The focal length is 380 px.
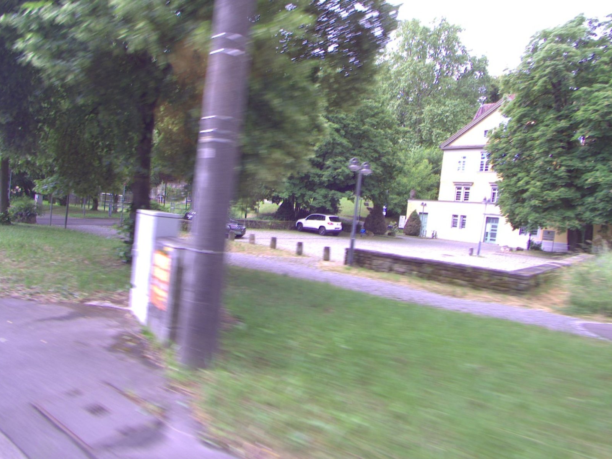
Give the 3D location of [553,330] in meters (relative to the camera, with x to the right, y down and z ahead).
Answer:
(4.44, 1.75, 6.75)

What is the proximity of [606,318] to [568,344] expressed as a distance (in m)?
4.64

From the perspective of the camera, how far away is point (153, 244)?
4.41 meters

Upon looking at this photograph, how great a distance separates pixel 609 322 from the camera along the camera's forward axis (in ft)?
28.1

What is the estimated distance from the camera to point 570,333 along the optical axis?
6455 millimetres

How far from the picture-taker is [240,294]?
259 inches

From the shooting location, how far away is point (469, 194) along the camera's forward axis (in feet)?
145

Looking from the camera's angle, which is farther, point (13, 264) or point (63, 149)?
point (63, 149)

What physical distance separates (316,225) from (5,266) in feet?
80.1

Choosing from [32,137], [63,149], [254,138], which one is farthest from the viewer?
[63,149]

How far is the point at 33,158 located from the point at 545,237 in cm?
3878

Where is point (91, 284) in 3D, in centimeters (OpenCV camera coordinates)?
(-349, 86, 612)

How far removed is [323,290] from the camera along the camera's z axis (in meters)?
8.01

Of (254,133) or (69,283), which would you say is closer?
(254,133)

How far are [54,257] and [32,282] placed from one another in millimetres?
3368

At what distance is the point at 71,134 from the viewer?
31.7 feet

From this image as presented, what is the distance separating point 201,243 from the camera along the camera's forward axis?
3.31 m

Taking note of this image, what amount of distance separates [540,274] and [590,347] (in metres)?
6.30

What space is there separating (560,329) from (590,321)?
2817mm

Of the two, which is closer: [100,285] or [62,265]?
[100,285]

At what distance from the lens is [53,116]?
10.2 m

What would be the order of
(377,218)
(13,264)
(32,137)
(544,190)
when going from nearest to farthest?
(13,264) → (32,137) → (544,190) → (377,218)

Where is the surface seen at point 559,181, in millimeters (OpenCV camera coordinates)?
(16810, -3076, 25241)
